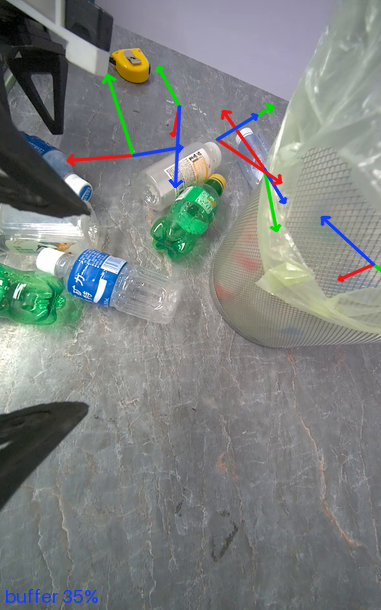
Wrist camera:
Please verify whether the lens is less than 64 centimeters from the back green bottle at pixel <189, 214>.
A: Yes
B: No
A: Yes
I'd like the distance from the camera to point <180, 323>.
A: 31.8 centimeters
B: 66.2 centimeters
A: 31.8 centimeters
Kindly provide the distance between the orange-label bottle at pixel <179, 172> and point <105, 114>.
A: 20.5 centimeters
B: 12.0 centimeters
A: 20.5 centimeters
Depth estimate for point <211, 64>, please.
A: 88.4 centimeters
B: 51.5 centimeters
B: 51.5 centimeters
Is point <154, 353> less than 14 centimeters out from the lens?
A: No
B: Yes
A: No
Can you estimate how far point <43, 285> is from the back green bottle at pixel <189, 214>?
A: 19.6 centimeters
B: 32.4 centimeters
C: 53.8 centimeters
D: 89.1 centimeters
A: 19.6 centimeters
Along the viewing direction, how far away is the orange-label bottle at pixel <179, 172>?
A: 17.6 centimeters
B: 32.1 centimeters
B: 32.1 centimeters
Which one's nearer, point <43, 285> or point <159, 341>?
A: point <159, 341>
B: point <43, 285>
B: point <43, 285>
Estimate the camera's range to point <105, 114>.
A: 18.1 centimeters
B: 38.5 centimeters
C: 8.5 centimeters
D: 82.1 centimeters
B: 38.5 centimeters
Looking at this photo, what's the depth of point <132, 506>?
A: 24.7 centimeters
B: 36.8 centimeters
A: 24.7 centimeters
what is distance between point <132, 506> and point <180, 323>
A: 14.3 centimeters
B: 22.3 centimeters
B: 22.3 centimeters
